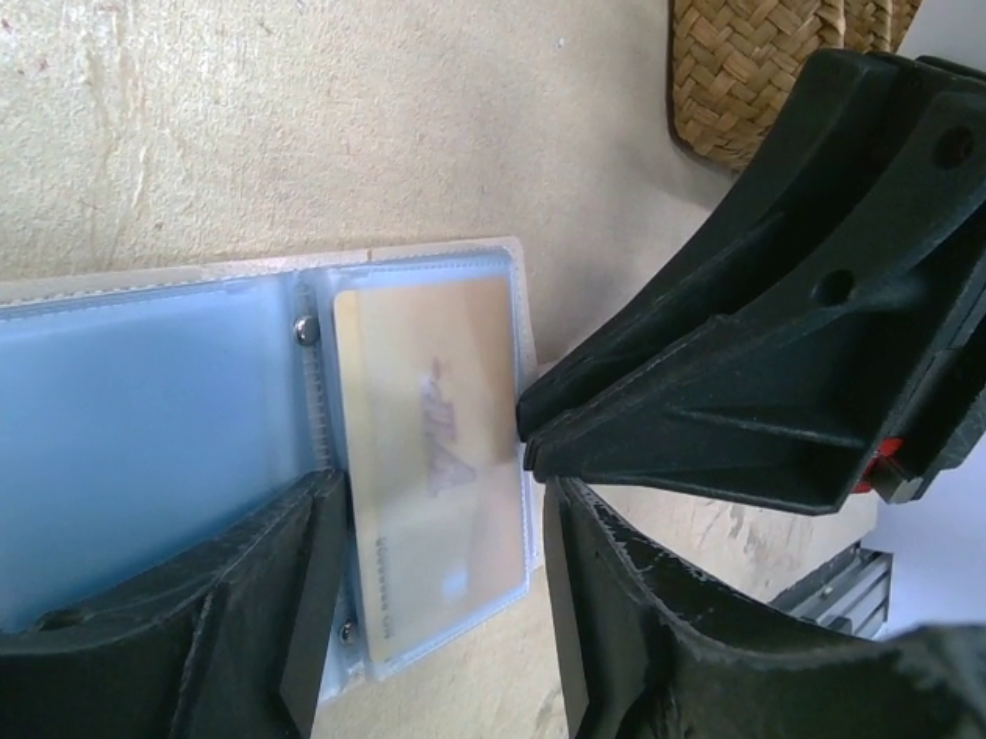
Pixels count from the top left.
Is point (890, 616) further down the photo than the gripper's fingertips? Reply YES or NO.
YES.
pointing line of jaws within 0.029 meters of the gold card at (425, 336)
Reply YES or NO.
YES
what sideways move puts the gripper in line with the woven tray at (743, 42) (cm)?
Just about 10.5 centimeters to the right.
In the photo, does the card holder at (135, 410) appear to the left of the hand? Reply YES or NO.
YES
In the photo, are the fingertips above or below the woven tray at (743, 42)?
The fingertips appear below the woven tray at (743, 42) in the photo.
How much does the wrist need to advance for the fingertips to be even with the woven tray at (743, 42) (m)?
That'd be 0.175 meters.
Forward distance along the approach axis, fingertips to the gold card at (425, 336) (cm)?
Roughly 3.2 centimeters.
